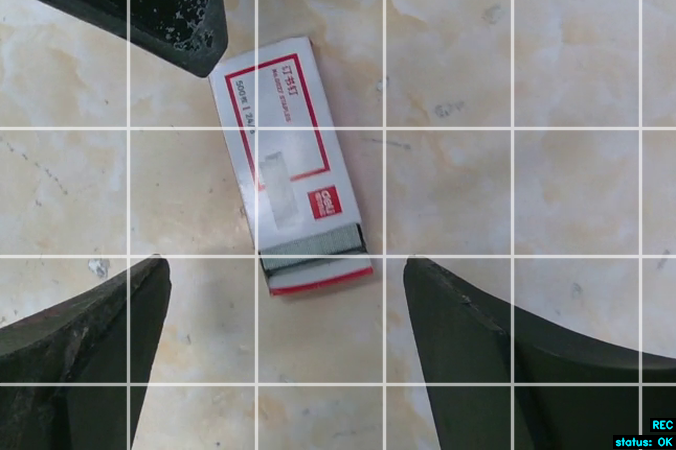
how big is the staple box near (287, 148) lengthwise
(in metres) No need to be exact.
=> 0.09 m.
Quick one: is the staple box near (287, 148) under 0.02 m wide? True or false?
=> False.
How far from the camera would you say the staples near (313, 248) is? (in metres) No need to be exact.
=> 0.16 m.
